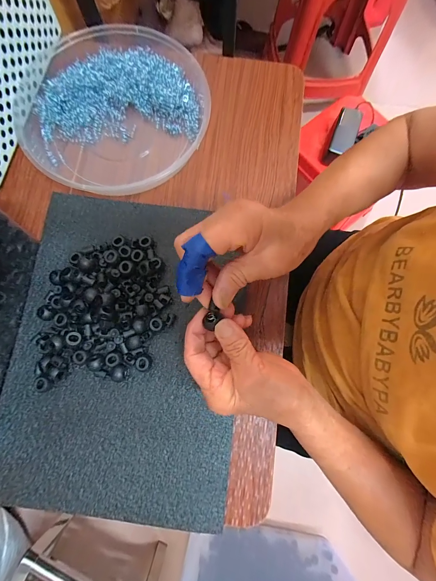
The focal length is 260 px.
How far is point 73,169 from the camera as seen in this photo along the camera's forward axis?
0.34m

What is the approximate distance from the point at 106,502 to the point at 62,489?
46 mm

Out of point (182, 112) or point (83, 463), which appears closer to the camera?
point (83, 463)

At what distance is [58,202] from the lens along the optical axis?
0.31 metres

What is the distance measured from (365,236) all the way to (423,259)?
0.463 ft

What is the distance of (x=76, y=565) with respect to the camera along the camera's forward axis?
66.9 cm

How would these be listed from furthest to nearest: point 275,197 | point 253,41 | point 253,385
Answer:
point 253,41, point 275,197, point 253,385

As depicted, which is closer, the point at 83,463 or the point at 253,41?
the point at 83,463

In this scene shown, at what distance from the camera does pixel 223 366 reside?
222 mm

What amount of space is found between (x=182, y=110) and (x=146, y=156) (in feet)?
0.25

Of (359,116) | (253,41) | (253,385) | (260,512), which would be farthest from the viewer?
(253,41)

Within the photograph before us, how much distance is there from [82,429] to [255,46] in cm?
138.6

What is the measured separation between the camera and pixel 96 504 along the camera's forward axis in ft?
0.84

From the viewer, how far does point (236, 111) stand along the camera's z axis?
0.36 meters

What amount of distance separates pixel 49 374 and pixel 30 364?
3.4 cm

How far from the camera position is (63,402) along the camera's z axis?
0.900ft

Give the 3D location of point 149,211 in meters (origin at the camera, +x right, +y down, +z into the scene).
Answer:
(-0.084, -0.096, 0.315)

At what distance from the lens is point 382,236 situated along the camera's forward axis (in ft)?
1.05

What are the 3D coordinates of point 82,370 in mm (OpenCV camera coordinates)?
(-147, 87, 279)

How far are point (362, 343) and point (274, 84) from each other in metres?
0.36

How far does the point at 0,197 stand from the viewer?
0.33m

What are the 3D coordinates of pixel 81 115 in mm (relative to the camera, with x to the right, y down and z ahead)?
(-178, -229, 338)

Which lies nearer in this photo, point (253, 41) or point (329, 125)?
point (329, 125)
